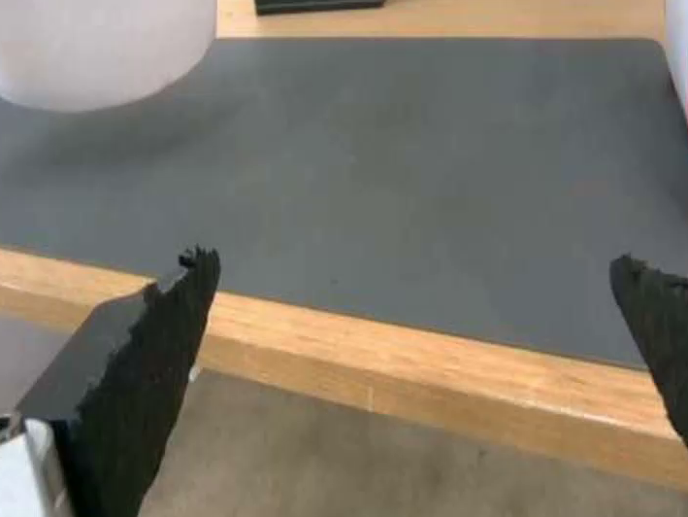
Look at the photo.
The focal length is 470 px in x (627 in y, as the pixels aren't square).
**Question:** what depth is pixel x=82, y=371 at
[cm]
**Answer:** Maybe 8.6 cm.

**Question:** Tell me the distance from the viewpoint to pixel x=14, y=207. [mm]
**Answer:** Around 420 mm.

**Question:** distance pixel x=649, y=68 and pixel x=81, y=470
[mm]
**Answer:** Around 548 mm, point to point.

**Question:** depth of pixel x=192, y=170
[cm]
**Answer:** Roughly 42.7 cm from the viewpoint.

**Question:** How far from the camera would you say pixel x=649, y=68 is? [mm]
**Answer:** The camera is 463 mm from pixel x=649, y=68.

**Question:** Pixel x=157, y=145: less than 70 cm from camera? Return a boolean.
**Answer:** true

